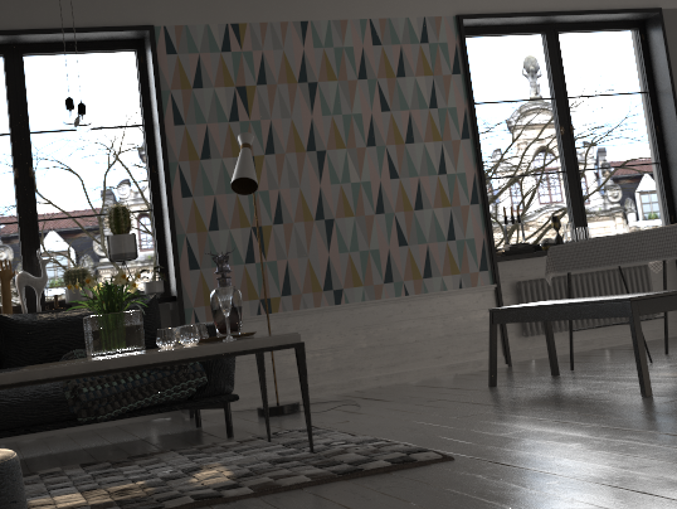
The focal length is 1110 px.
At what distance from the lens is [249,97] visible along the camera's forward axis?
7700 mm

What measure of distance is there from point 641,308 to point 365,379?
114 inches

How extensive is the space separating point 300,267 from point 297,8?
1851 millimetres

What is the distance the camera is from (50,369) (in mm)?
4309

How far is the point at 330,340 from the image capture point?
774 cm

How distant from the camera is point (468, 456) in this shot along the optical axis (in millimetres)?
4070

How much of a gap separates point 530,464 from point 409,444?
3.22ft

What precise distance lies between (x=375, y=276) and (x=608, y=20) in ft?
9.76

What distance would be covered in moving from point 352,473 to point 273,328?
370 cm

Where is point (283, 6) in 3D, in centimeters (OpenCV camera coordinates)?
(-39, -176, 783)

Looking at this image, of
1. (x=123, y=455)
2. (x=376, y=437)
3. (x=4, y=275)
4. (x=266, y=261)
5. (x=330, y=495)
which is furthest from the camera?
(x=266, y=261)

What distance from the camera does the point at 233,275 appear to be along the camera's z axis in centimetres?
757

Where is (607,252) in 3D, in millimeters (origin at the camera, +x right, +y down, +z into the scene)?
(1550, -11, 6393)

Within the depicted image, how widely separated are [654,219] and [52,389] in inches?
1639

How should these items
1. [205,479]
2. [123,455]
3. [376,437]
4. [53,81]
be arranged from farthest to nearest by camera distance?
1. [53,81]
2. [123,455]
3. [376,437]
4. [205,479]

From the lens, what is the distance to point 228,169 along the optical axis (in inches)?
300

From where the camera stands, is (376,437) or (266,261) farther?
(266,261)

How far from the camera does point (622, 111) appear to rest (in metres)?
44.6

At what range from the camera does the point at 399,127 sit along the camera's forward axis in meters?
8.03

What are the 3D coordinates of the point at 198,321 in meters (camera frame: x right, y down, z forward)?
(-0.93, 0.44, 7.47)

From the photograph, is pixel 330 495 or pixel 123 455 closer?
pixel 330 495

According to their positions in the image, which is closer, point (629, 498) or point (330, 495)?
point (629, 498)

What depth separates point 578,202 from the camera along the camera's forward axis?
28.4 feet
